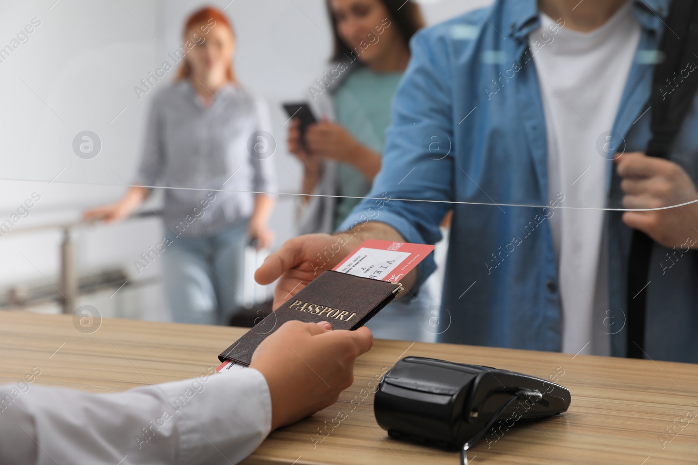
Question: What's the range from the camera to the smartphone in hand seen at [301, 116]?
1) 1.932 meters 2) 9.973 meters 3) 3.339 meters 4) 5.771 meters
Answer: 1)

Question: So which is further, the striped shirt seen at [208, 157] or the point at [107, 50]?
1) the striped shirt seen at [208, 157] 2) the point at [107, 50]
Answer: 1)

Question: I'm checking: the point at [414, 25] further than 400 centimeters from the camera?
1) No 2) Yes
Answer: 1)

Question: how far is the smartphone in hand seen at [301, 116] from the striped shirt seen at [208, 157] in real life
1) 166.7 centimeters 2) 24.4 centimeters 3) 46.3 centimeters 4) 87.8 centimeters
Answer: 3)

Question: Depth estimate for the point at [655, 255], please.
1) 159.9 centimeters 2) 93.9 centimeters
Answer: 1)

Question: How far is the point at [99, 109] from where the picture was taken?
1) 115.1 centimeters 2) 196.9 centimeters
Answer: 2)

